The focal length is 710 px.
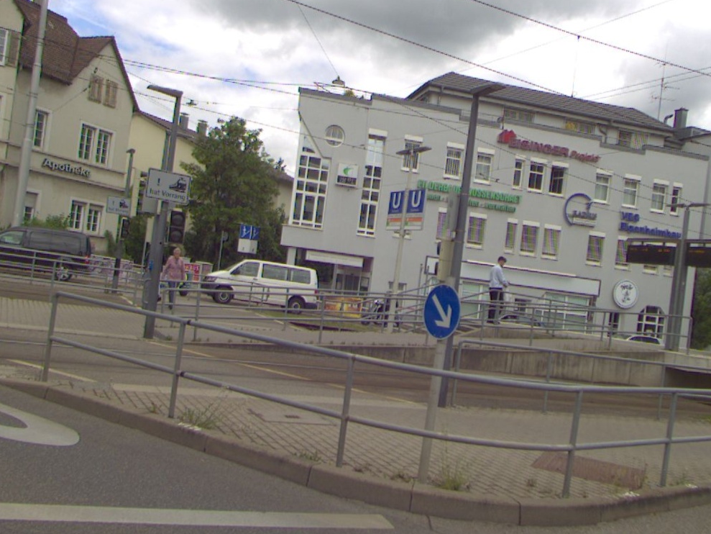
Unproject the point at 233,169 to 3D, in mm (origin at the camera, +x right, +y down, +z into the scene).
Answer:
(-7679, -5906, 44810)

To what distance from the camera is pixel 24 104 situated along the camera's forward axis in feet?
113

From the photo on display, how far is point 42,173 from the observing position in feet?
117

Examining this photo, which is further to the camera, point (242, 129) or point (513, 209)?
point (242, 129)

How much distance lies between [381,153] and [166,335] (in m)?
24.3

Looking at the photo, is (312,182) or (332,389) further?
(312,182)

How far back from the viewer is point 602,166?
3830 centimetres

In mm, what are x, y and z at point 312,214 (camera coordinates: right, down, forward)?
(-2128, -2496, 35099)

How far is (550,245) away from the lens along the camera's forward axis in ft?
124

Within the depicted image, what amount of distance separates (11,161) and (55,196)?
3.06m

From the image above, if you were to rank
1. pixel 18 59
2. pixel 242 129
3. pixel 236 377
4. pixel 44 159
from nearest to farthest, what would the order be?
1. pixel 236 377
2. pixel 18 59
3. pixel 44 159
4. pixel 242 129

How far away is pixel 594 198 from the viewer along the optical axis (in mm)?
38250

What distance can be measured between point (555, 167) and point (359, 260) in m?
11.7

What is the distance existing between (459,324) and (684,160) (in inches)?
1524

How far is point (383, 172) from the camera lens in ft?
117

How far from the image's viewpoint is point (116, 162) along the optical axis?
131 ft

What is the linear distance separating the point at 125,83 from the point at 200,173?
7.01m

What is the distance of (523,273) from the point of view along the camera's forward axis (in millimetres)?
37347

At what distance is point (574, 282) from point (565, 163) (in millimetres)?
6145

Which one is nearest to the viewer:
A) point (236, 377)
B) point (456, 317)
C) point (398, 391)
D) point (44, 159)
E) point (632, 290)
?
point (456, 317)

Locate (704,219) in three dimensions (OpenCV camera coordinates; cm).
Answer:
(2041, -267, 4142)

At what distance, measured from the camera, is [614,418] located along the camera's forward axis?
10.8m
